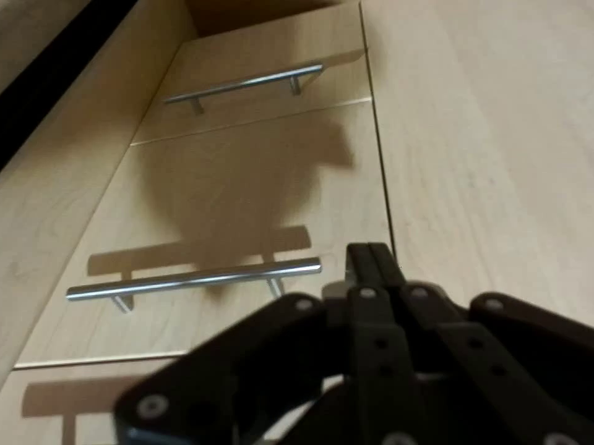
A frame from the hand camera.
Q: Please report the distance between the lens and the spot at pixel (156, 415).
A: 83 mm
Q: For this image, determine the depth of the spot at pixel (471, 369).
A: 91 mm
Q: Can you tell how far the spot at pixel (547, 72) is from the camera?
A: 472 mm
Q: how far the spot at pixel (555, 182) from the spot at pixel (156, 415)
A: 368 mm
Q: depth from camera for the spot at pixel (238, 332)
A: 108 mm
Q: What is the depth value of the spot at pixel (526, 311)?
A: 119 mm
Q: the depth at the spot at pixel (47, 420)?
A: 307 mm
